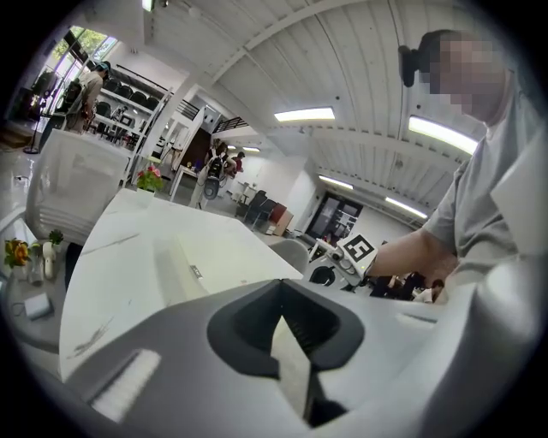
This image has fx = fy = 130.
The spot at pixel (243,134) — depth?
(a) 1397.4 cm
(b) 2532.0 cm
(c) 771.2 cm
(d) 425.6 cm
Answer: (d) 425.6 cm
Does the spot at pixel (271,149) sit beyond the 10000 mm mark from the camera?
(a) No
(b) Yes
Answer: (a) No
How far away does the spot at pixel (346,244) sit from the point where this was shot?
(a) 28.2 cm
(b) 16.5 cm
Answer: (a) 28.2 cm
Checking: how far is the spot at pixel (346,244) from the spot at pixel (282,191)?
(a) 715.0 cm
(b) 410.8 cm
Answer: (b) 410.8 cm
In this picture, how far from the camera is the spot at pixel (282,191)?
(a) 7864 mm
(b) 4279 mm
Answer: (b) 4279 mm
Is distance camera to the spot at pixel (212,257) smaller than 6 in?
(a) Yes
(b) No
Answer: (b) No
